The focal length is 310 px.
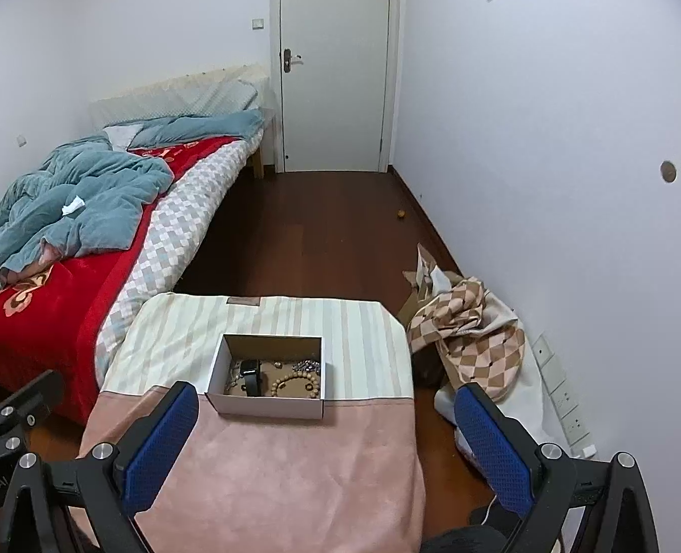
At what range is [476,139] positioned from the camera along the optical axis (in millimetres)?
1133

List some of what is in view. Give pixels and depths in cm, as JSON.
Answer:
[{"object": "soft pink suede-like cloth", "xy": [278, 497], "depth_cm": 35.3}, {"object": "cream striped woven cloth", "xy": [177, 332], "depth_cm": 57.0}]

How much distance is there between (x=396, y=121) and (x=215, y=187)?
5.363 ft

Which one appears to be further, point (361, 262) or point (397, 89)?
point (397, 89)

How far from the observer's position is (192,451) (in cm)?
39.1

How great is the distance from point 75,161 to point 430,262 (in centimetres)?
153.7

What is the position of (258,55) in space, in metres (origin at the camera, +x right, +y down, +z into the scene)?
(-0.565, -1.628, 1.782)

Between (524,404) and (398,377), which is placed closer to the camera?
(398,377)

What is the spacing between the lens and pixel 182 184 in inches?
42.95

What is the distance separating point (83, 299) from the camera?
21.37 inches

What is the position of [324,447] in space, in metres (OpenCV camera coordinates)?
(-0.022, 0.261, 0.422)

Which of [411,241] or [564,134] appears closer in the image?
[564,134]

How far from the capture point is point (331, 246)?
1.636 metres

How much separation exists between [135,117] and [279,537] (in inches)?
106.77

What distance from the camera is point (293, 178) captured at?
2.358m

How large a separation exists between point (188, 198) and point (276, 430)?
900mm

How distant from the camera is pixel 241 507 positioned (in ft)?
1.097

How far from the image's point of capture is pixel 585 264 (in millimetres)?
621
